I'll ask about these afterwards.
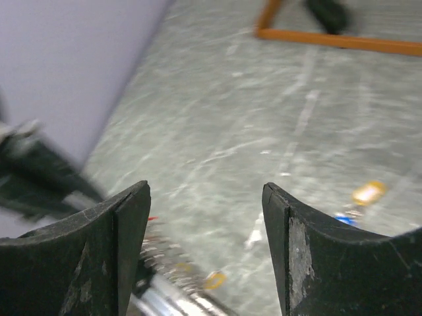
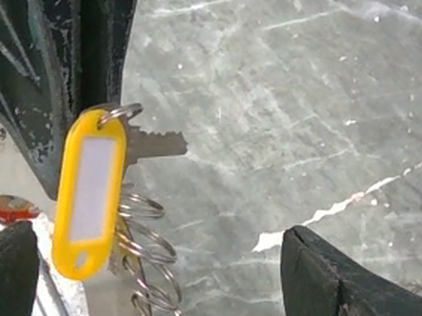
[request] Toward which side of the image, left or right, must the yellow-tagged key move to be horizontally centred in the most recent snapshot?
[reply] Right
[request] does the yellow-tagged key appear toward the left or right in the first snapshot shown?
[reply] Right
